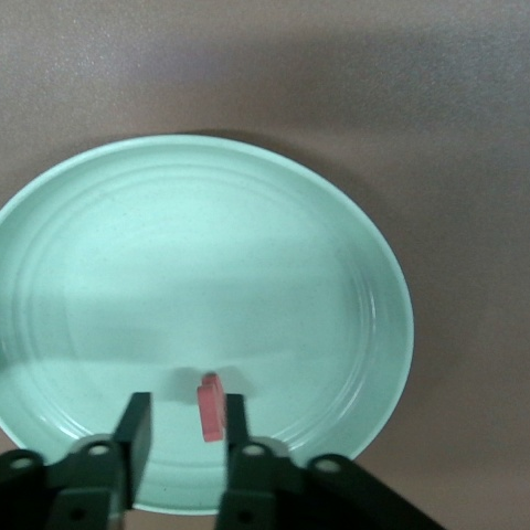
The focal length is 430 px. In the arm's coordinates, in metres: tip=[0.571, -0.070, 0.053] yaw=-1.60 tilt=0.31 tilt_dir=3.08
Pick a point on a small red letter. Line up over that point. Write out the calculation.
Small red letter: pixel (211, 406)
Where the gripper would land: (194, 351)
Offset right in the picture ≈ 0.008 m
Offset up in the picture ≈ -0.016 m
Picture right, in the arm's axes = (cos(yaw), sin(yaw)) = (cos(-1.60), sin(-1.60)) = (-0.029, -1.000)
Picture up, in the arm's axes = (-sin(yaw), cos(yaw)) = (1.000, -0.029)
Move = offset right × picture right + offset up × picture up = 0.008 × (-0.029, -1.000) + (-0.016) × (1.000, -0.029) = (-0.016, -0.008) m
New position = tip + move = (0.571, -0.070) + (-0.016, -0.008) = (0.555, -0.078) m
Distance to move = √((-0.016)² + (-0.008)²) = 0.018 m
Already lined up (within 0.02 m)? 0.018 < 0.02, so yes
